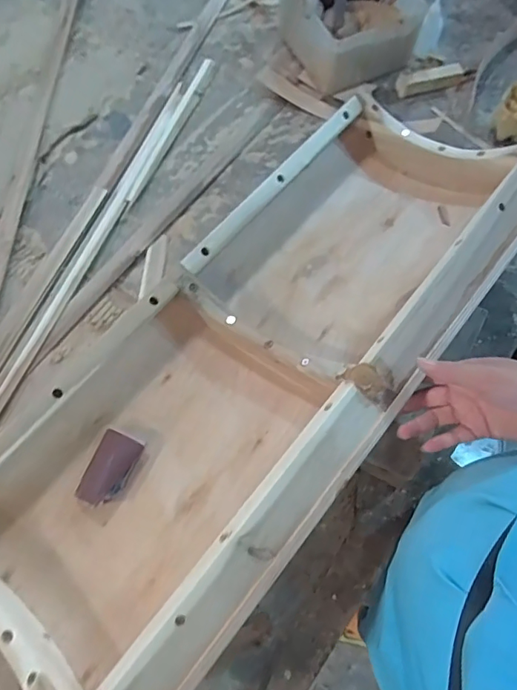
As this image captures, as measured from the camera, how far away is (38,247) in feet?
2.076

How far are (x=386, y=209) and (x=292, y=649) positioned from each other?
0.518m

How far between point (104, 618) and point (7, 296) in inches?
14.93

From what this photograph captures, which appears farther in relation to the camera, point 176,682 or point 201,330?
point 201,330

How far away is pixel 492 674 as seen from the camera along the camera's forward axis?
20.8 centimetres

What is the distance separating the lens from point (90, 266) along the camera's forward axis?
0.620 meters

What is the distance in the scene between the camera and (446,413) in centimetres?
42.8

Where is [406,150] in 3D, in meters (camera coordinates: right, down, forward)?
(0.194, -0.248, 0.647)

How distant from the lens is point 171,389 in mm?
542

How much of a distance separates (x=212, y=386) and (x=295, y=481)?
19.1 cm

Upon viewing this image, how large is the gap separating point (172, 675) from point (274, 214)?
0.512 meters

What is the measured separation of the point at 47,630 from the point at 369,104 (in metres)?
0.682

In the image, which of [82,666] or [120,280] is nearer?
[82,666]

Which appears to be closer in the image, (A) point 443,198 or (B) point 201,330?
(B) point 201,330

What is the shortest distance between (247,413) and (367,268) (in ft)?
0.750

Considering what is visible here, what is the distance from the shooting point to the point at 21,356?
0.565 m

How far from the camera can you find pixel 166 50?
778 mm

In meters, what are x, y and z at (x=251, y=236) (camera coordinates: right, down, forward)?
(-0.006, -0.132, 0.627)

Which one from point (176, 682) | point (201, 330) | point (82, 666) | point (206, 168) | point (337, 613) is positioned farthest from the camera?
point (206, 168)

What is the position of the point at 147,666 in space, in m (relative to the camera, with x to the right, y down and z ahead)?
(-0.075, 0.222, 0.323)

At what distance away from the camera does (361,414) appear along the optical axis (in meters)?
0.402

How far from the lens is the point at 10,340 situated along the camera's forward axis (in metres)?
0.571

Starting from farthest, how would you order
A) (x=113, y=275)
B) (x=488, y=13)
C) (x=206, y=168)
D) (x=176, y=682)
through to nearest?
(x=488, y=13) > (x=206, y=168) > (x=113, y=275) > (x=176, y=682)
